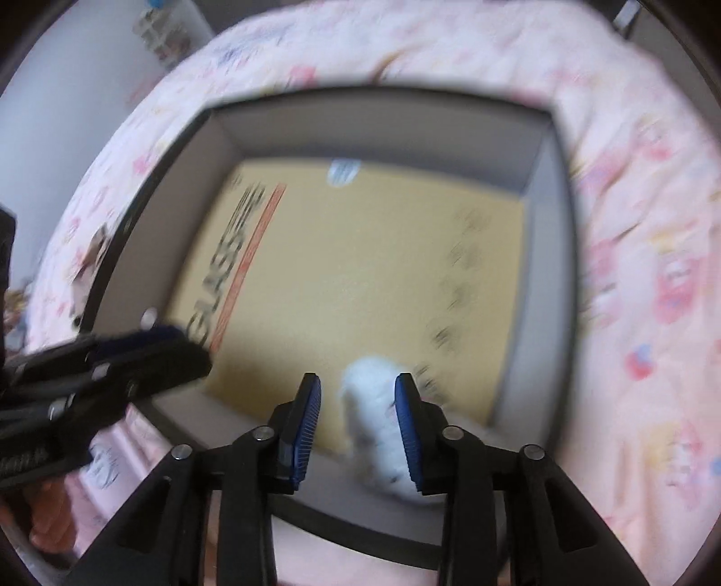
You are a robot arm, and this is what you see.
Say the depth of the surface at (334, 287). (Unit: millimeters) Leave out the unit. 194
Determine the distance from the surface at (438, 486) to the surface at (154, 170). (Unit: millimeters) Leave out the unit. 290
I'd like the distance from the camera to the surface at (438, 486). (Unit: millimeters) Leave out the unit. 66
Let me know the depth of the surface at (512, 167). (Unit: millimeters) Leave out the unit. 175
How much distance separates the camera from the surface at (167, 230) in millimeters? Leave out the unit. 209
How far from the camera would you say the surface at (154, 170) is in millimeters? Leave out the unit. 176
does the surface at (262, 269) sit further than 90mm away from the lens Yes
